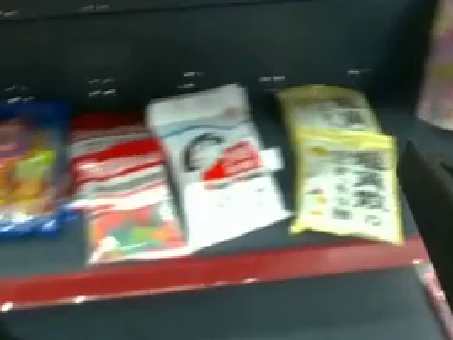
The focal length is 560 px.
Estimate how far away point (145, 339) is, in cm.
102.5
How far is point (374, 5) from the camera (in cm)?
78.7
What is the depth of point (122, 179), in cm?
70.8
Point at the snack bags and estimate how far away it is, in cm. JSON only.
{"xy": [201, 180], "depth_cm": 71.2}
